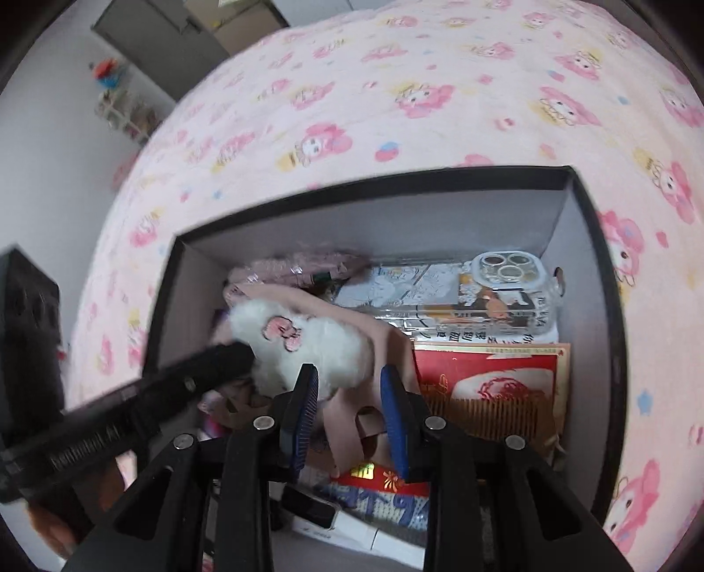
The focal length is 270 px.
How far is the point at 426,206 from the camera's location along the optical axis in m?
0.156

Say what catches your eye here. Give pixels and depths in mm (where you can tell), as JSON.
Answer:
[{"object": "red packet", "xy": [484, 365], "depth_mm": 137}, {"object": "clear phone case", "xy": [505, 290]}, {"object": "grey cabinet", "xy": [167, 34]}, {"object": "white fluffy plush", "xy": [307, 347], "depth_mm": 144}, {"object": "small shelf", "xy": [123, 110]}, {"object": "wooden comb", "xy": [492, 416], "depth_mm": 124}]

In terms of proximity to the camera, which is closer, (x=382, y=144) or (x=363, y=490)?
(x=363, y=490)

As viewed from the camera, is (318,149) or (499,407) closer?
(499,407)

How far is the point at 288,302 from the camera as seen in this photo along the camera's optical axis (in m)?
0.171

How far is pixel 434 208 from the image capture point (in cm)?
15.6

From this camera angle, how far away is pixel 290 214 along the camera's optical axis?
0.182m

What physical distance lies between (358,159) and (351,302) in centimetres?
18.5

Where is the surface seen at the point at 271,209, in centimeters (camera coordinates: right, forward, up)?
(-5.5, 18.0, 6.5)

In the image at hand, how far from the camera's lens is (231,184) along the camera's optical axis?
1.187ft

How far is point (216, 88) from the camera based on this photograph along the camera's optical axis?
0.635m

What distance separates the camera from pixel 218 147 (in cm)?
43.9

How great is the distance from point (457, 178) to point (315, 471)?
0.203 m

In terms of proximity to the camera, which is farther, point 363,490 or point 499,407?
point 363,490

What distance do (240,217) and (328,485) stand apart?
0.673 feet

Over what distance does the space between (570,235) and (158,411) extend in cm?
21.3

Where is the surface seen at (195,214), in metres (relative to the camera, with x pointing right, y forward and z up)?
(-0.253, 0.381, 0.143)

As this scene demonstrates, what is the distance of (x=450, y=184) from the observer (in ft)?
0.445
